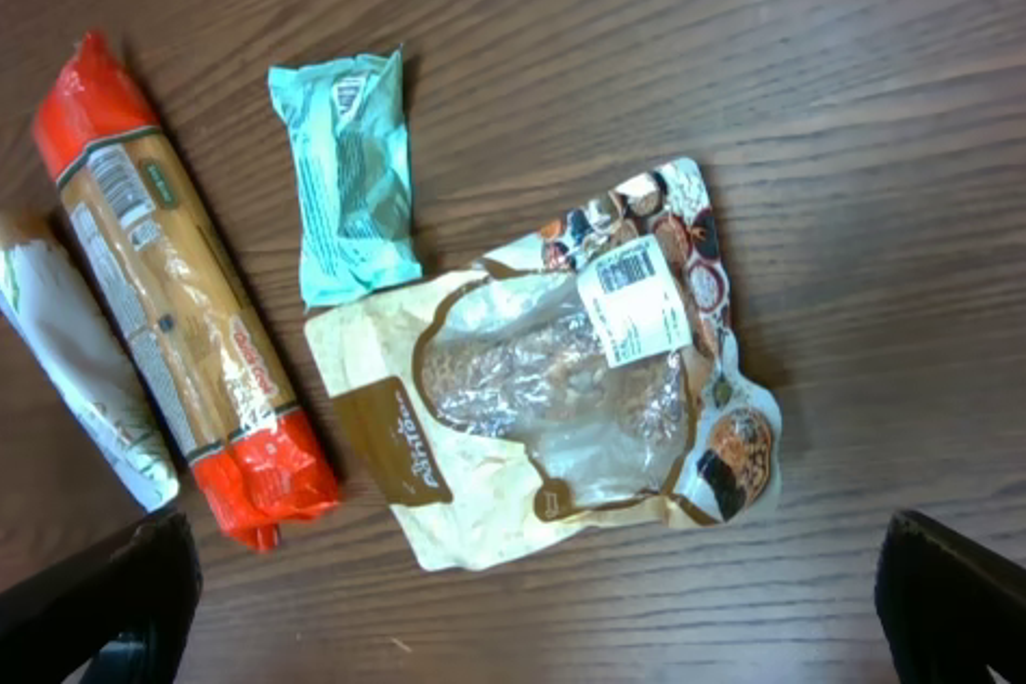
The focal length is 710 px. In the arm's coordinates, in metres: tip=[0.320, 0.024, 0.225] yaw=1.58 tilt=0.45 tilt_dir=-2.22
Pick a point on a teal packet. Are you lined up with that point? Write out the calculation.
Teal packet: at (336, 98)
Going straight down, the gripper lands at: (717, 301)
Error right in the picture ≈ -0.178 m
Error up in the picture ≈ 0.086 m
Picture right, in the arm's axes = (cos(yaw), sin(yaw)) = (cos(1.58), sin(1.58)) = (-0.009, 1.000)
Picture up, in the arm's axes = (-sin(yaw), cos(yaw)) = (-1.000, -0.009)
Move = error right × picture right + error up × picture up = -0.178 × (-0.009, 1.000) + 0.086 × (-1.000, -0.009) = (-0.084, -0.179) m
New position = tip + move = (0.320, 0.024) + (-0.084, -0.179) = (0.236, -0.155) m
Length of the move = √((-0.084)² + (-0.179)²) = 0.198 m
Lined up (within 0.02 m)? 0.198 ≥ 0.02, so no
